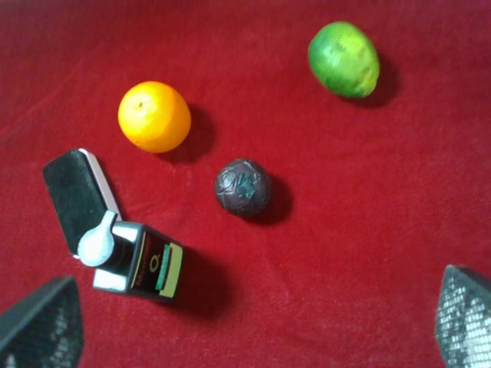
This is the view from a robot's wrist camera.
Using only one horizontal arrow key, which one, left or right, walks a crosshair from the bottle at pixel (136,261) onto the green fruit at pixel (343,59)?
right
If x increases rightward in the image, is the image x of the green fruit at pixel (343,59) minus the image x of the bottle at pixel (136,261) negative or positive?
positive
